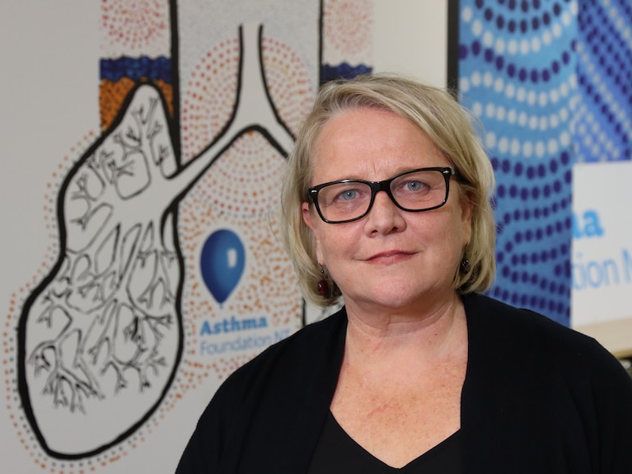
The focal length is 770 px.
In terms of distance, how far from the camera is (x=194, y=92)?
2289 mm

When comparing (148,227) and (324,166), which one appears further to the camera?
(148,227)

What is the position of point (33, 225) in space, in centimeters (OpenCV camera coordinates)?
(-74, -3, 203)

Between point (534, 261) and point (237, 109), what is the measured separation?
5.30 ft

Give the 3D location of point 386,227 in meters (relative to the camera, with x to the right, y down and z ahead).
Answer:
(0.13, -0.02, 1.37)

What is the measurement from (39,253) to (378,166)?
108cm

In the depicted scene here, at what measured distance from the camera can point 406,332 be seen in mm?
1474

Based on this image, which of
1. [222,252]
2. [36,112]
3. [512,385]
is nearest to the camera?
[512,385]

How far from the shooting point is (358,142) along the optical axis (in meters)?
1.44

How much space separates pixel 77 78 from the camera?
2.09 m

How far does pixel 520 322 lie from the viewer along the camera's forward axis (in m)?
1.47

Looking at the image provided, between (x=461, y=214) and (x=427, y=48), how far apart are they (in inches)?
56.1

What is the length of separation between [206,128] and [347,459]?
1.26 metres

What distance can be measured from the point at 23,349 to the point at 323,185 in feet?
3.49

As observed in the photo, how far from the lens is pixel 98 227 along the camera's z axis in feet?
7.03

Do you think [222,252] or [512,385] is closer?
[512,385]

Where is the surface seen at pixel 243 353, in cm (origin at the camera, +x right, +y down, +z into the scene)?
(-23, 37, 246)

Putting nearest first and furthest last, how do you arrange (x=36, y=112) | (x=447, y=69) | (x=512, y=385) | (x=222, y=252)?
(x=512, y=385), (x=36, y=112), (x=222, y=252), (x=447, y=69)

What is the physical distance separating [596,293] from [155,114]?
2500mm

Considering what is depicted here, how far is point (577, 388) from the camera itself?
134 cm

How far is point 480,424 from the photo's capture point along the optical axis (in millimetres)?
1312

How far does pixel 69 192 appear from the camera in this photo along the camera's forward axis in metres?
2.08

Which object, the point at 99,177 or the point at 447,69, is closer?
the point at 99,177
